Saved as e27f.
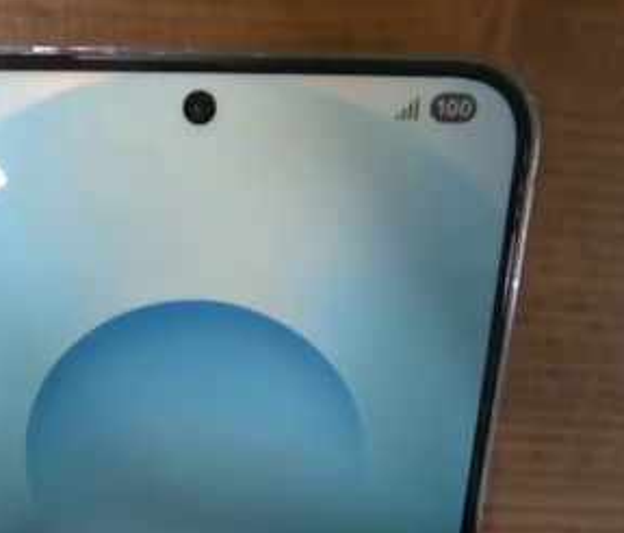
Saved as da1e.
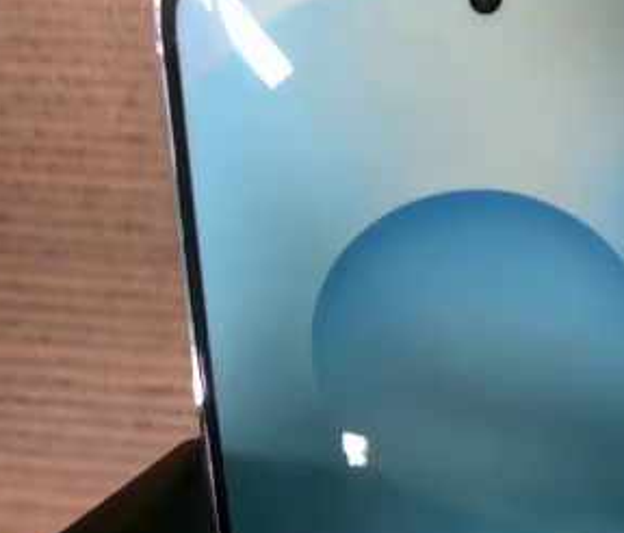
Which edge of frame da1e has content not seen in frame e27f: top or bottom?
Bottom
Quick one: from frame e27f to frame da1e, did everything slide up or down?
Up
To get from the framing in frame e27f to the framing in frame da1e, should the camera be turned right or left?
Left
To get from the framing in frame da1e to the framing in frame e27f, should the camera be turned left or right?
Right
